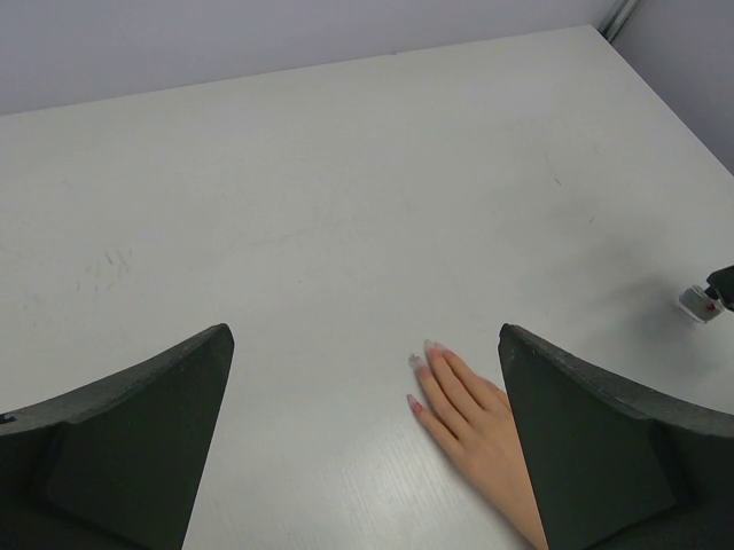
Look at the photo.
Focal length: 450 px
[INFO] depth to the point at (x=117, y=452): 8 cm.
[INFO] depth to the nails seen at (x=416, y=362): 45 cm.
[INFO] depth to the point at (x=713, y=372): 50 cm.
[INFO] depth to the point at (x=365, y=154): 56 cm.
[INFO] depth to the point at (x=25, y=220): 45 cm.
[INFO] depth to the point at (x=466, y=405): 41 cm.
